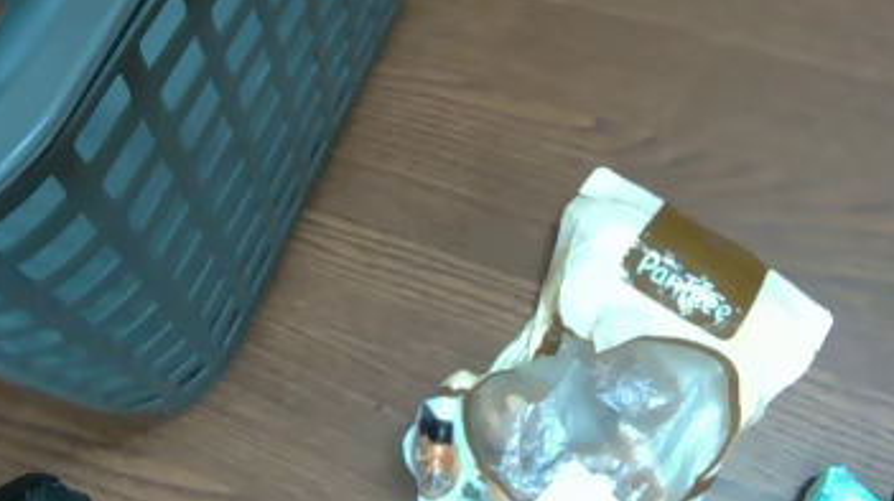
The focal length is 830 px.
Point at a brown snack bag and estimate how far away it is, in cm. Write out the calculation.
Location: (566, 446)
Endpoints: (503, 352), (705, 490)
Span in pixels = √((705 - 503)² + (490 - 352)²) = 245 px
Real span ≈ 12.2 cm
Depth = focal length × real span / span in pixels = 830 × 12.2 / 245 = 41.3 cm
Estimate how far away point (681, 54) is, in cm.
55.0
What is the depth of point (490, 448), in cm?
38.8
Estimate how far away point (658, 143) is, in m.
0.515
